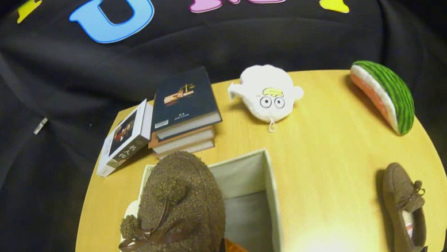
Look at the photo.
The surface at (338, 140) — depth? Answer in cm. 40.8 cm
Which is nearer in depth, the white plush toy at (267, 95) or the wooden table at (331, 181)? the wooden table
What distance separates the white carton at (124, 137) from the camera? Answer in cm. 47.0 cm
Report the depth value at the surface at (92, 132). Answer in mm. 808 mm
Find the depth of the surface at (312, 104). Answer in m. 0.520 m
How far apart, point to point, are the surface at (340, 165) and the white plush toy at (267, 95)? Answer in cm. 25.3 cm
